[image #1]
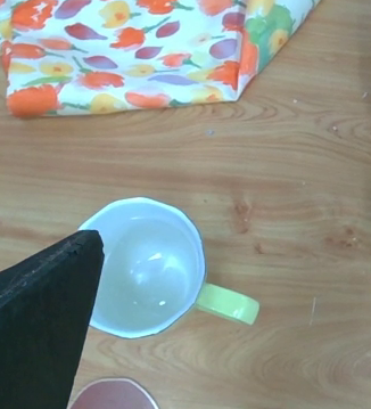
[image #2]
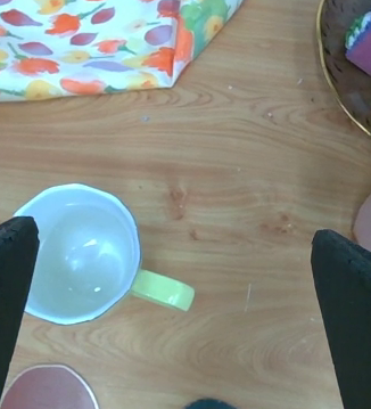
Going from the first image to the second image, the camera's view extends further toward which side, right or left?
right

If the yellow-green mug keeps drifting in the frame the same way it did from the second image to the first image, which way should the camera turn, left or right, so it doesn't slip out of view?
right

